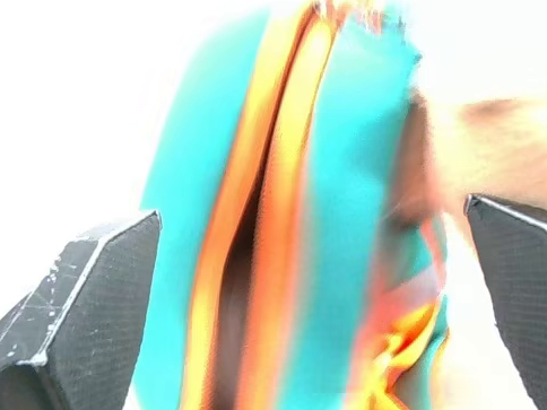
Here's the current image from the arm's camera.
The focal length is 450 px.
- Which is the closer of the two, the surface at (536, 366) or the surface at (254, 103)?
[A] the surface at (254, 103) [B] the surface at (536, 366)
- [B] the surface at (536, 366)
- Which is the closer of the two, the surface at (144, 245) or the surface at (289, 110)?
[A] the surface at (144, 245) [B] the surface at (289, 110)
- [A] the surface at (144, 245)
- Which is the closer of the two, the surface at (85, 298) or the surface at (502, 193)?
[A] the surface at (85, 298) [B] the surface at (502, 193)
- [A] the surface at (85, 298)
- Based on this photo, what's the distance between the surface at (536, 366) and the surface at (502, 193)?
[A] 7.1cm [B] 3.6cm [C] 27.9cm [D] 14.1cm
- [B] 3.6cm
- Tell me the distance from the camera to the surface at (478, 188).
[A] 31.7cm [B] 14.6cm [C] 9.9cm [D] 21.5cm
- [C] 9.9cm
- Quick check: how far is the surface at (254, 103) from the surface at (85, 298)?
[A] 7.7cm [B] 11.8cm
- [A] 7.7cm
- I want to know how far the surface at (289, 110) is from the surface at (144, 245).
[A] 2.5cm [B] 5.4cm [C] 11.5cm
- [B] 5.4cm
